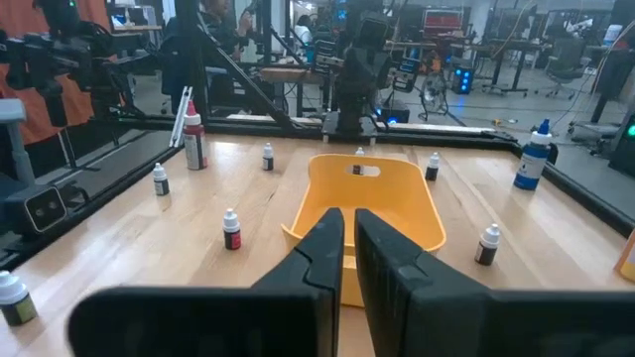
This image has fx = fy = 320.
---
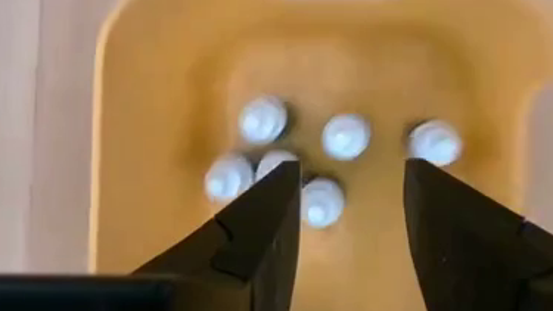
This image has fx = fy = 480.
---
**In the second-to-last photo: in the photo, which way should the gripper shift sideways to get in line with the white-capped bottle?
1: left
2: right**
1

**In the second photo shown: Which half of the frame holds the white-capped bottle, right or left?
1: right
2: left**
1

